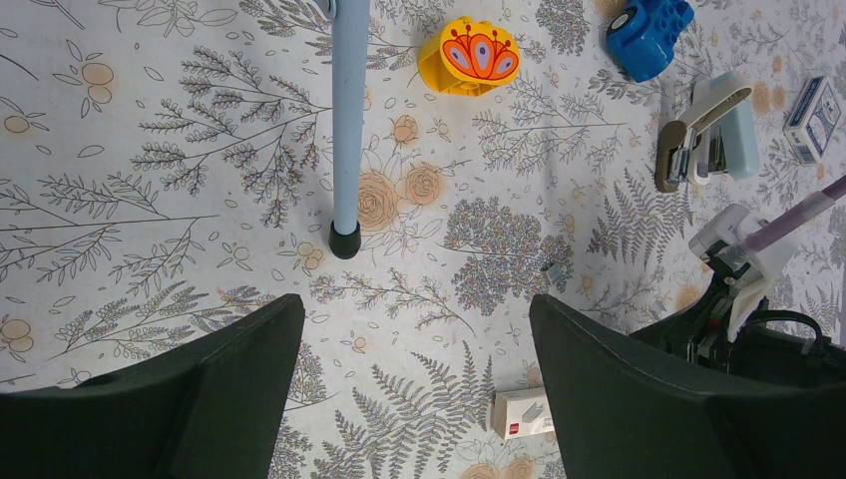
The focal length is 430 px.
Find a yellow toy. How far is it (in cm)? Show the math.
Position in the image: (468, 60)
Edges: (421, 50), (519, 63)
Span in pixels = √((519 - 421)² + (63 - 50)²) = 99 px
Actual span ≈ 6.7 cm
Distance from the camera = focal length × actual span / span in pixels = 430 × 6.7 / 99 = 29.1 cm
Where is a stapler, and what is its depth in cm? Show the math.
Position in the image: (706, 140)
Edges: (698, 82), (708, 182)
Span in pixels = √((708 - 698)² + (182 - 82)²) = 100 px
Actual span ≈ 10.3 cm
Distance from the camera = focal length × actual span / span in pixels = 430 × 10.3 / 100 = 44.3 cm
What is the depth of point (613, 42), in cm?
36.4
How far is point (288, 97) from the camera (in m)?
0.26
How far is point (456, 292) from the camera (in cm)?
31.8
